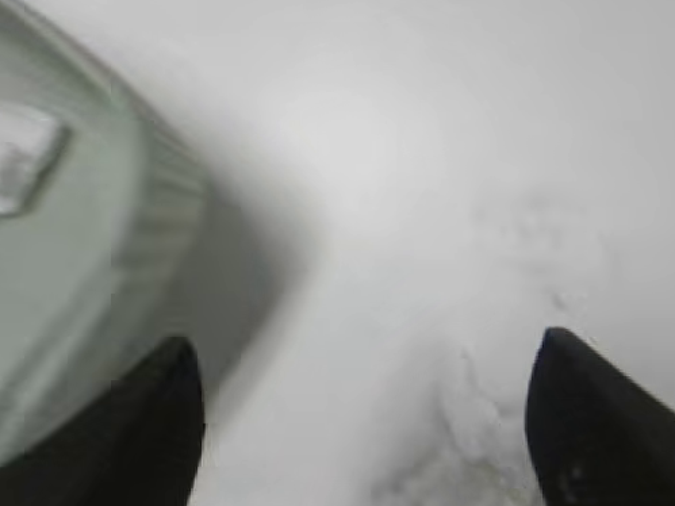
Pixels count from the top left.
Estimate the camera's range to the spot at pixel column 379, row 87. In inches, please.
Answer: 10.9
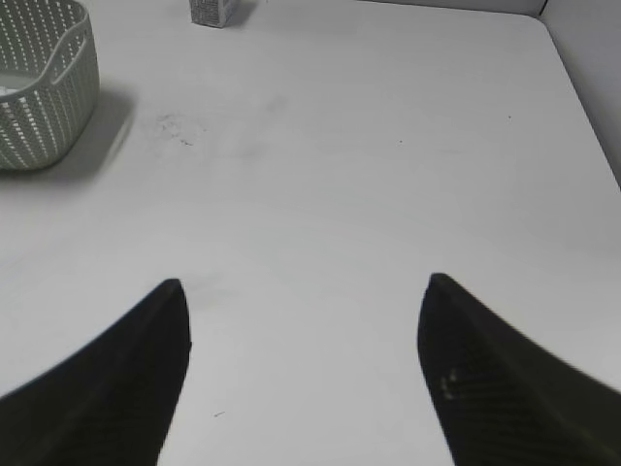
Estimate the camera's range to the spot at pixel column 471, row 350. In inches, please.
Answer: 3.6
